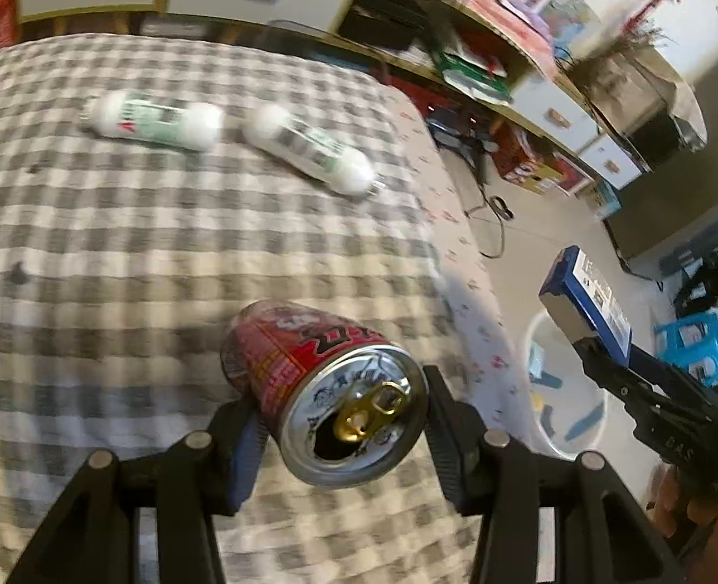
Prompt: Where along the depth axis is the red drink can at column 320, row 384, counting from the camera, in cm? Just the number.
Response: 8.4

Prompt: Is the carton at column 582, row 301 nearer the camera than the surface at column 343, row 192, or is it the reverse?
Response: carton at column 582, row 301

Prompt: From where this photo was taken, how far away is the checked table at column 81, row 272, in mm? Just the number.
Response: 158

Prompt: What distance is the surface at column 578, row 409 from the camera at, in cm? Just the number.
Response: 37.7

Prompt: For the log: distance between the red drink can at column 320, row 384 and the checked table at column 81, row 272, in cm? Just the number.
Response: 17.8

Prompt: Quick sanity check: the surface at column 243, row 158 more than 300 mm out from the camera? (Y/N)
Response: N

